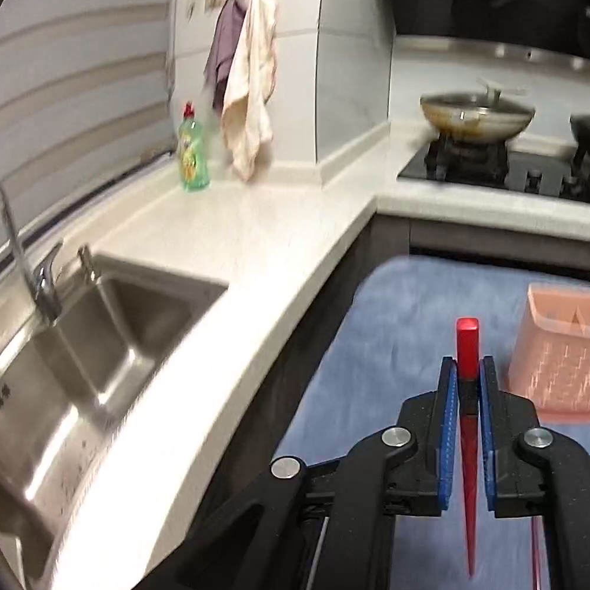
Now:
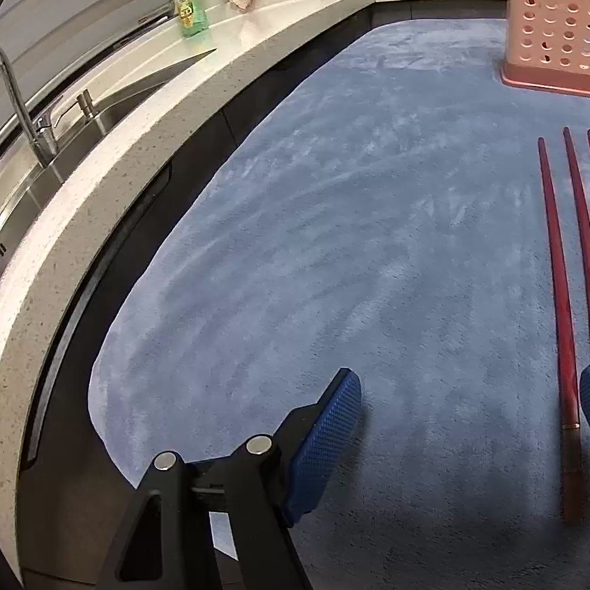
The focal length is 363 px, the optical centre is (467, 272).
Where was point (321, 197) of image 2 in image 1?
hidden
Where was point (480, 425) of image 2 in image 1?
out of view
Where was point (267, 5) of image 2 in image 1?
[270, 185]
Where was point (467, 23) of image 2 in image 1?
[467, 280]
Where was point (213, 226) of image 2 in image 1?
hidden
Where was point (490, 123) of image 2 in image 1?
hidden
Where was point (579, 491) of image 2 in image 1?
out of view
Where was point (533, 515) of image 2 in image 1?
out of view
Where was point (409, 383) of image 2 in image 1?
out of view
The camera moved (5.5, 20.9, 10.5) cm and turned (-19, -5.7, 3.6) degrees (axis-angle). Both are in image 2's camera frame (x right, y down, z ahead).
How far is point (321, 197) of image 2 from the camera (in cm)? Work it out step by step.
Same point in image 1: hidden, so can't triangulate
Estimated depth ≈ 21.6 cm
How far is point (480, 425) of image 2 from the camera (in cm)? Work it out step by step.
Same point in image 1: out of view, so can't triangulate
Estimated depth ≈ 13.6 cm
